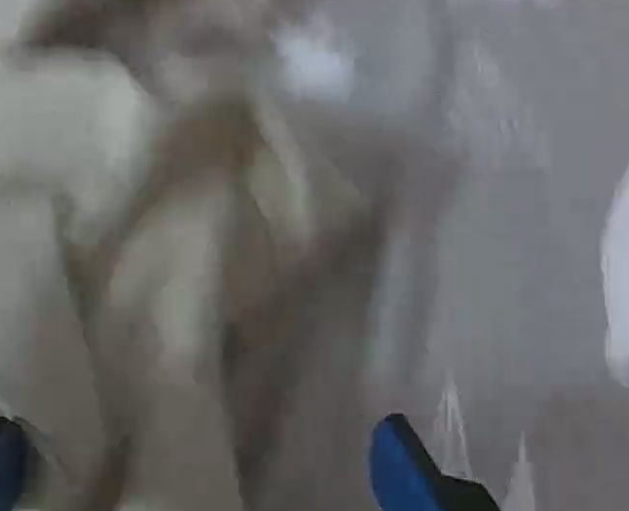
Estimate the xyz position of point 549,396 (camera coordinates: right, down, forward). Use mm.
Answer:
(86, 49, 200)

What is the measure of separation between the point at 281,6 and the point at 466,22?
0.109 meters

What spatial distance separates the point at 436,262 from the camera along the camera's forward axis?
0.760 feet

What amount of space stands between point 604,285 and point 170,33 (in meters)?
0.262

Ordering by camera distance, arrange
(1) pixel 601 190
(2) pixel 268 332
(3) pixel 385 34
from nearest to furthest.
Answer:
1. (2) pixel 268 332
2. (1) pixel 601 190
3. (3) pixel 385 34

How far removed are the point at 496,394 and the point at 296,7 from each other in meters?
0.246

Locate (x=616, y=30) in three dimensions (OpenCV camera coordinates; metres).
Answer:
(0.195, -0.136, 0.323)

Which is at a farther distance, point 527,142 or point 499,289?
point 527,142

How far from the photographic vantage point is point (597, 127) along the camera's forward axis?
274 mm

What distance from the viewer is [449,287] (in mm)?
226

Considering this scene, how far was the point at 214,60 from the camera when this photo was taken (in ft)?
1.009

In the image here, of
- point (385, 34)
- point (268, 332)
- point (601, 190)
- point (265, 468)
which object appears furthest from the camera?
point (385, 34)

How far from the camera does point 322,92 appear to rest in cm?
28.8

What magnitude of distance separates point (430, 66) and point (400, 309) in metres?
0.143

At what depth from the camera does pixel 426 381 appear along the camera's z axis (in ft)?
0.671

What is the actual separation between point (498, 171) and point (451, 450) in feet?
0.413

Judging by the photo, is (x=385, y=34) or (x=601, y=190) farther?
(x=385, y=34)

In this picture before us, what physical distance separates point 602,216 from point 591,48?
0.420ft

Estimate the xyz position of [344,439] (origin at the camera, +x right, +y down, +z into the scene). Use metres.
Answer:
(0.011, 0.060, 0.193)

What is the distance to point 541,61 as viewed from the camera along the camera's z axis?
303mm

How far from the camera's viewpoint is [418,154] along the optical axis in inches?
10.38

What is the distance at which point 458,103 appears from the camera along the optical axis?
0.927 feet

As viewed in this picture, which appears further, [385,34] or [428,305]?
[385,34]
